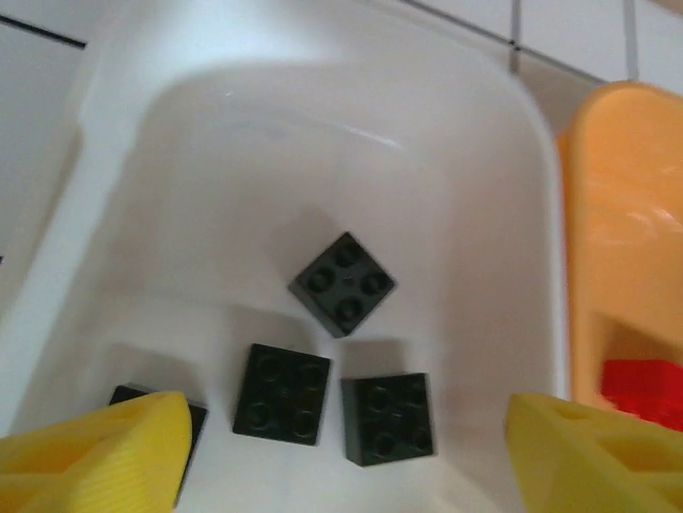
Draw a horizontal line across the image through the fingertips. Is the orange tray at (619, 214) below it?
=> No.
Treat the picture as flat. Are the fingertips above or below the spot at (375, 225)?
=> The fingertips appear below the spot at (375, 225) in the picture.
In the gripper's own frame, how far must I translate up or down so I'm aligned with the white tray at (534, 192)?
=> Shift 2.3 cm up.
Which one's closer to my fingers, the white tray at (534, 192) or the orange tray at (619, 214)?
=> The white tray, it's closer.
